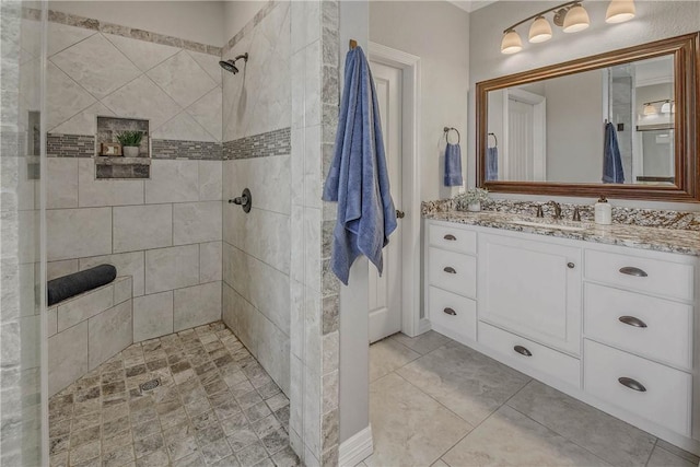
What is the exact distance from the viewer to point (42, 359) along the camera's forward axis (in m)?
0.76

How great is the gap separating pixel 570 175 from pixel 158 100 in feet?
9.86

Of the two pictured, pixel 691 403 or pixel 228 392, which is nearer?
pixel 691 403

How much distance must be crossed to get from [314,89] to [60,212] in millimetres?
2007

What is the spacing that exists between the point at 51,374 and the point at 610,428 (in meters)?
2.92

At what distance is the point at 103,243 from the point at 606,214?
3.33 m

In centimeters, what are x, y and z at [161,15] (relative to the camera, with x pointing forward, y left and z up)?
(257, 137, 158)

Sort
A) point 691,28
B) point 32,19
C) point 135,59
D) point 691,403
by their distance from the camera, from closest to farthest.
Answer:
1. point 32,19
2. point 691,403
3. point 691,28
4. point 135,59

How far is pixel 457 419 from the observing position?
5.92 ft

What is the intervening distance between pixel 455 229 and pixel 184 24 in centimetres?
252

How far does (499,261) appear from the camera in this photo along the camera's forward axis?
2277mm

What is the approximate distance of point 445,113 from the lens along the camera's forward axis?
2.86m

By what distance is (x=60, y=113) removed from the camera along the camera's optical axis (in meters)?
2.26

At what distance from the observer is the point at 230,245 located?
9.06 ft

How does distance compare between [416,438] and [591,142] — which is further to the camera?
[591,142]

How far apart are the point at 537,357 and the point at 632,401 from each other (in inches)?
18.7

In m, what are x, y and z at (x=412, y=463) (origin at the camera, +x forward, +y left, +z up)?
(1.52, -0.27, -0.99)

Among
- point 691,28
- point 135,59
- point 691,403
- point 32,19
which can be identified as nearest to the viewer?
point 32,19

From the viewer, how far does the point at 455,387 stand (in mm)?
2082

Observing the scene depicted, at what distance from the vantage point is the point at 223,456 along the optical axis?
155 centimetres

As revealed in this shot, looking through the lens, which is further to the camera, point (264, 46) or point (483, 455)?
point (264, 46)

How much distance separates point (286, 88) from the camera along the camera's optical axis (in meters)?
1.85

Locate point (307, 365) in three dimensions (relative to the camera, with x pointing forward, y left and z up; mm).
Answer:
(1453, 173, -544)
